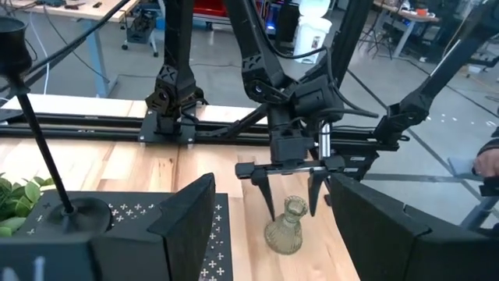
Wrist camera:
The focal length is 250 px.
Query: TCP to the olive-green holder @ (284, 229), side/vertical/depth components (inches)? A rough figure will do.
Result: 2 right; 9 down; 10 forward
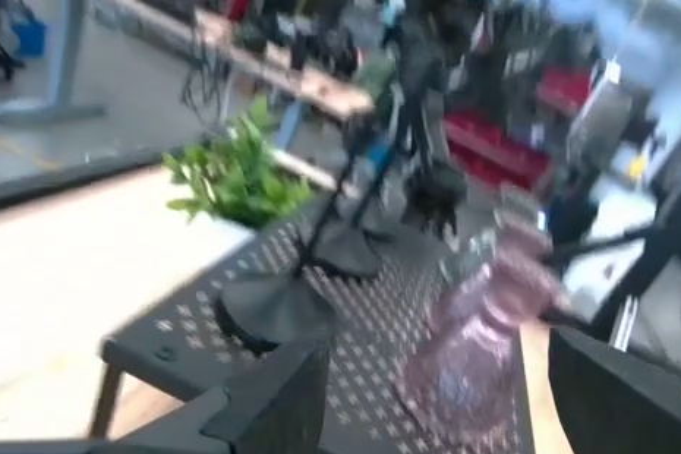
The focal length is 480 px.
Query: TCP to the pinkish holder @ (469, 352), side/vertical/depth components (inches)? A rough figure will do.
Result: 1 right; 3 down; 5 forward
